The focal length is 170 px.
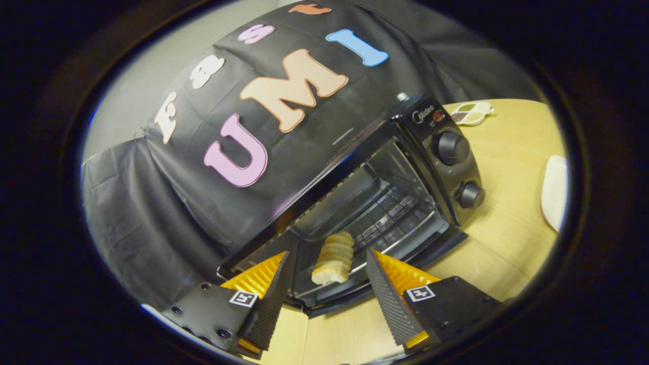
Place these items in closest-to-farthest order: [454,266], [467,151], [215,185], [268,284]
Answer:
[268,284] → [467,151] → [454,266] → [215,185]

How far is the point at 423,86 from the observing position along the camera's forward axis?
0.527 m

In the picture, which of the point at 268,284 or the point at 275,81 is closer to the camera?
the point at 268,284

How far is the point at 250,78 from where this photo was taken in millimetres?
487

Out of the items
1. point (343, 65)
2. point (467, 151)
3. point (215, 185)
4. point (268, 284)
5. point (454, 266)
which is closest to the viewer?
point (268, 284)

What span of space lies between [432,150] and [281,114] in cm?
58.5

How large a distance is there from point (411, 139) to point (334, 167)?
8.1 cm

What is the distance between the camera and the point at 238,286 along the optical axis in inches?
2.96

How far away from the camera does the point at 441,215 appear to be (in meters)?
0.191

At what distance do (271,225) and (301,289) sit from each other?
0.538 ft

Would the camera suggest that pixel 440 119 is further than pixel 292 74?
No

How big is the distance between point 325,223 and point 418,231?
253mm

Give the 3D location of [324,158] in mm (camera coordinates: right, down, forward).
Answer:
(-16, -138, 641)

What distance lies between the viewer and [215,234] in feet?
2.516

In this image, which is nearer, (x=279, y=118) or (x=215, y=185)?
(x=279, y=118)

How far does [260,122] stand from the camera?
1.866ft

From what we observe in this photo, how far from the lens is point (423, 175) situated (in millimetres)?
166

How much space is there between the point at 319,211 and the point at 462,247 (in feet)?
1.152

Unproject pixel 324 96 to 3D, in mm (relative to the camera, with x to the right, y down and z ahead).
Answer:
(-16, -406, 544)

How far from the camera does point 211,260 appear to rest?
64.4 centimetres

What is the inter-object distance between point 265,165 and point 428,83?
0.877 m

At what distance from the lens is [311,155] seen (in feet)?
2.079

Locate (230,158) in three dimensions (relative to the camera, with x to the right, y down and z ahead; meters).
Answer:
(-0.425, -0.153, 0.622)
